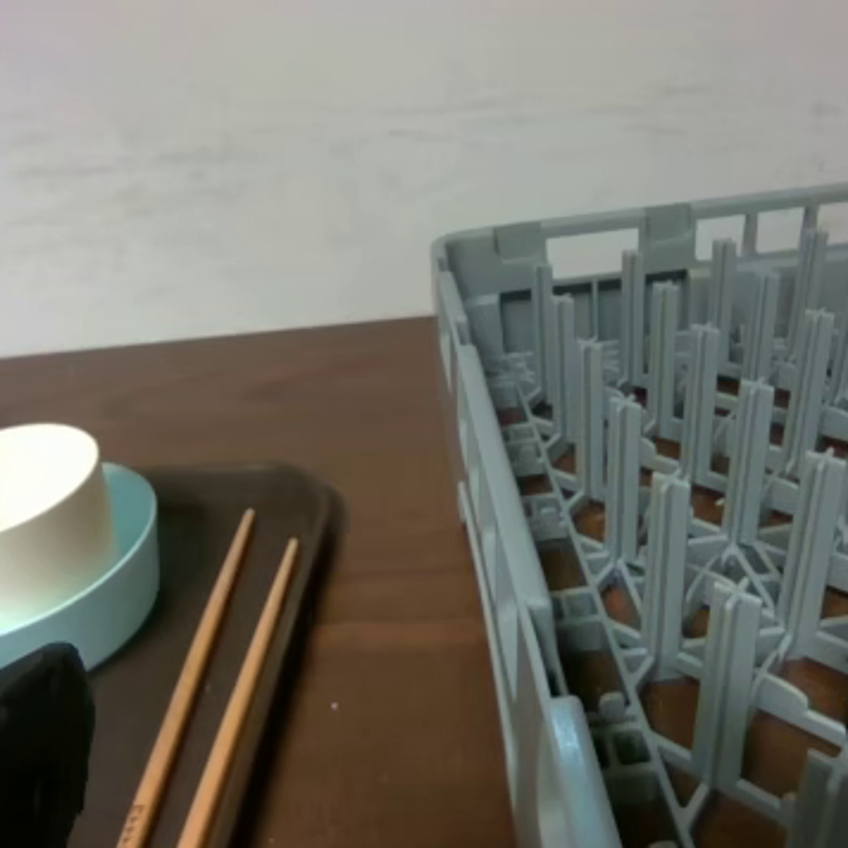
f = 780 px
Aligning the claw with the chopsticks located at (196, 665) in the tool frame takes 11.0 centimetres left and 15.3 centimetres down.
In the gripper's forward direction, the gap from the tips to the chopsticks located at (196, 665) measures 17.8 centimetres.
